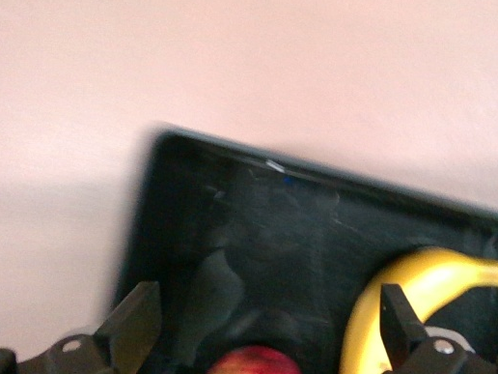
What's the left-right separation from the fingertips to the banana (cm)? right by 11
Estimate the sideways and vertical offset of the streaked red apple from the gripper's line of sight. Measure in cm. left by 2 / down by 8
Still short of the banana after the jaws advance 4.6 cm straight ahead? Yes
